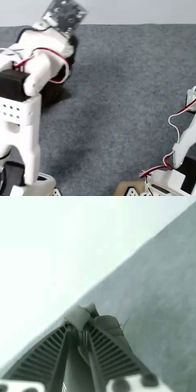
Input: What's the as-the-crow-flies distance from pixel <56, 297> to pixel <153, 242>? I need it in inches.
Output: 12.0 inches
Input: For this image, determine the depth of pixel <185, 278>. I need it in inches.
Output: 16.5 inches
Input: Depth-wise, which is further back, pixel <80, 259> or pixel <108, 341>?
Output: Pixel <80, 259>
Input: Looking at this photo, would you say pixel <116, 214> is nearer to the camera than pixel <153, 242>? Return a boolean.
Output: True
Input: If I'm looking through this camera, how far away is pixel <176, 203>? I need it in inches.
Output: 20.0 inches
